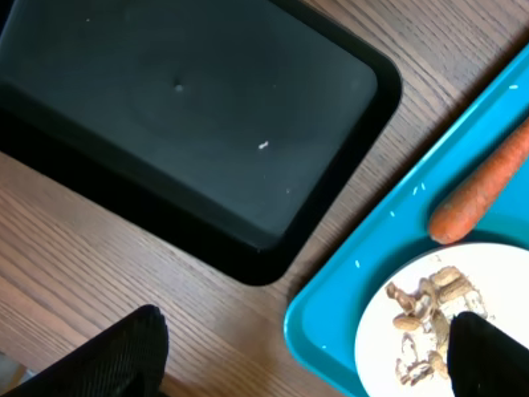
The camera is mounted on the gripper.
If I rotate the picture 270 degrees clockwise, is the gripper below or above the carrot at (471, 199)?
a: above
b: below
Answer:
b
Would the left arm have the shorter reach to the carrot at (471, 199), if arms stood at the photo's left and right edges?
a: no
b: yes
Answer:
a
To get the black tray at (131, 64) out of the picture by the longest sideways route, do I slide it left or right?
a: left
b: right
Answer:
b
